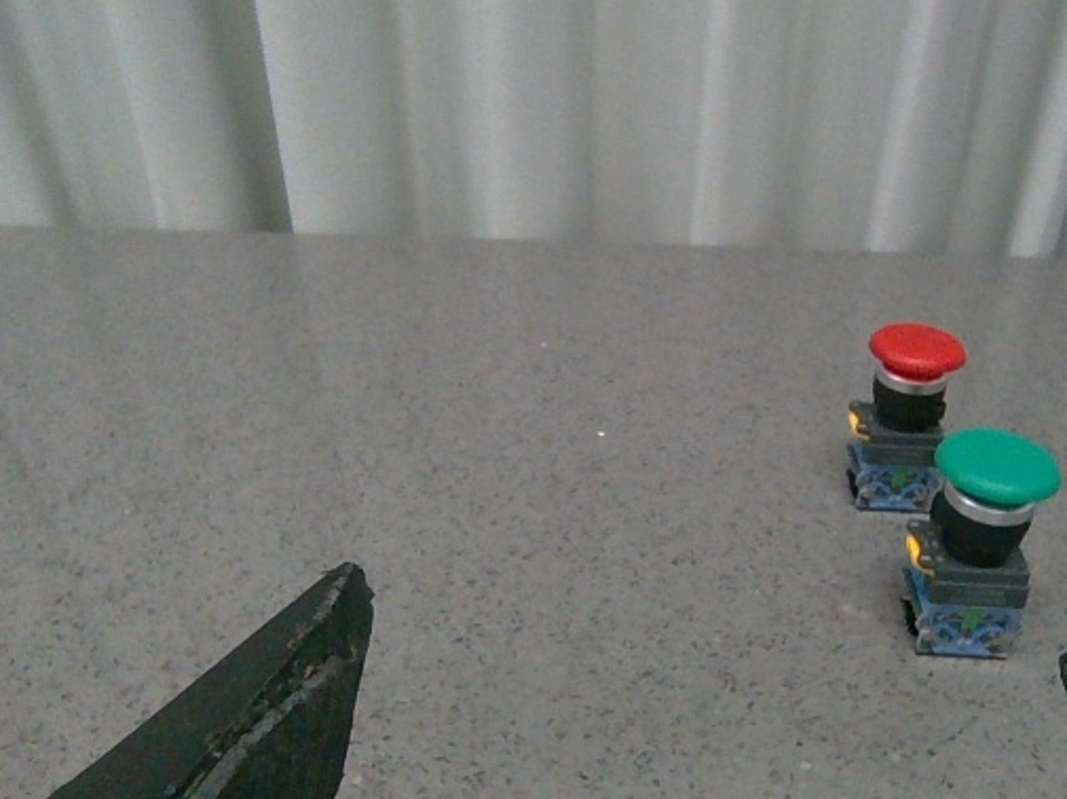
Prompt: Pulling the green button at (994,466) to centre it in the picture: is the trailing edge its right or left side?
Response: right

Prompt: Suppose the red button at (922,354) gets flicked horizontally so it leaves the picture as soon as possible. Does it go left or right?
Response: right

